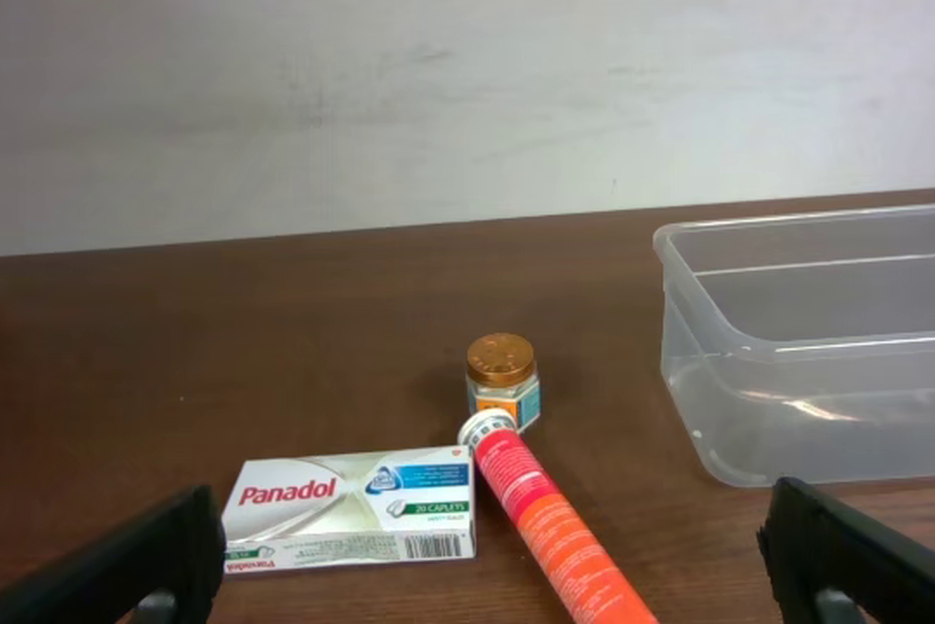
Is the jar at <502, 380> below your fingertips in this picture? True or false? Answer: False
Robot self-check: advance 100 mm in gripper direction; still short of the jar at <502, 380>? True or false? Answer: True
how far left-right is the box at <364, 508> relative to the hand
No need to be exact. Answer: Left 6 cm
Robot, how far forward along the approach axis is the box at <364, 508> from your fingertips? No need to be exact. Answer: 13 cm
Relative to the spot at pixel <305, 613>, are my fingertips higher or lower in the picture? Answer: Higher
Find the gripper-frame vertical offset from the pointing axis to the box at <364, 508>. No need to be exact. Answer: Down 13 cm
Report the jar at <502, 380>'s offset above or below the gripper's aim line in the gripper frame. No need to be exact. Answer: Down 10 cm
